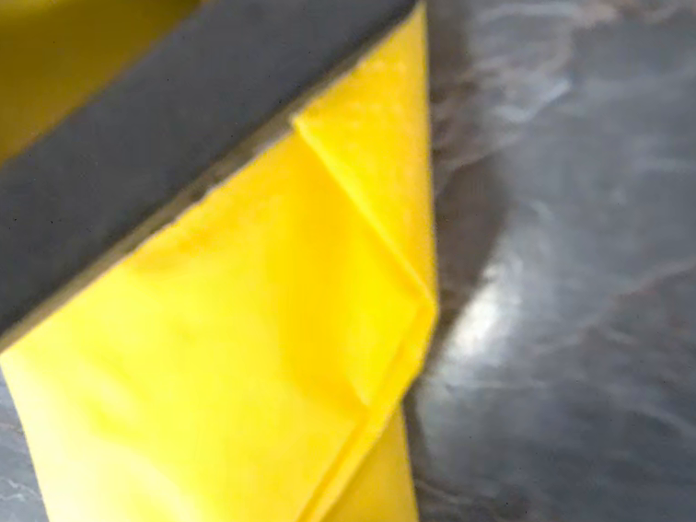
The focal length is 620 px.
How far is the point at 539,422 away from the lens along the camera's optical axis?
7.1 cm

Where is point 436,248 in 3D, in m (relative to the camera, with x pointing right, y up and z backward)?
(0.009, 0.001, -0.070)

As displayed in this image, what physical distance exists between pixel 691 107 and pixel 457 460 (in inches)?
1.65

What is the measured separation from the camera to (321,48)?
0.050 meters

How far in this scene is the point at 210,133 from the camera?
0.048m

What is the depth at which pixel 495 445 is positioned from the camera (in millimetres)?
74

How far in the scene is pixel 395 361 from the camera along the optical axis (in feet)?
0.237

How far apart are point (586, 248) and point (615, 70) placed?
15 millimetres

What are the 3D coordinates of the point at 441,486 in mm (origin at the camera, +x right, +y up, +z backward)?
(11, -26, -79)

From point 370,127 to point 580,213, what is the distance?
0.067ft

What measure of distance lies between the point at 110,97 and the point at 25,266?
0.014 m

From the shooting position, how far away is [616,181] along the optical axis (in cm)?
6.0

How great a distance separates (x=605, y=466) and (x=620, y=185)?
0.027 meters

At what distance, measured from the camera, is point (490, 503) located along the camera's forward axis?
0.252 ft

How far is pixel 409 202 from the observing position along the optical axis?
0.065 m

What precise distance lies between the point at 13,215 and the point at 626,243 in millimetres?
53

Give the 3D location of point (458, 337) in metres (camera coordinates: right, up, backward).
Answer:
(0.011, -0.008, -0.072)

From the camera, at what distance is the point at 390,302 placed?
71mm
